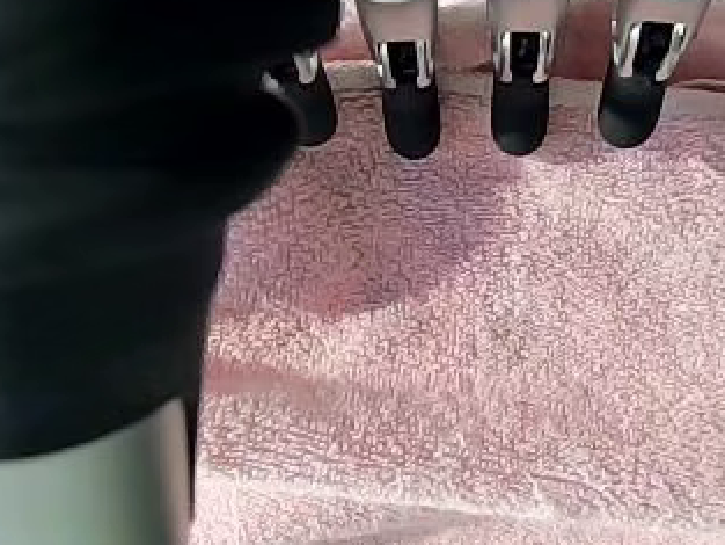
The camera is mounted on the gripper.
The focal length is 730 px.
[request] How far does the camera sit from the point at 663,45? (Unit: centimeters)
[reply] 13.6 cm.
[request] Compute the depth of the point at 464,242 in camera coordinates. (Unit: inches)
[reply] 7.5 in.
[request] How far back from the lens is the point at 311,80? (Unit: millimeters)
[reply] 152 mm.
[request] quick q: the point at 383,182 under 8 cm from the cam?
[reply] Nope.
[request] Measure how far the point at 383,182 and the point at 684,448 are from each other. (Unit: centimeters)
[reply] 11.2 cm.
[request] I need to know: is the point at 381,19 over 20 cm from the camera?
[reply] Nope.
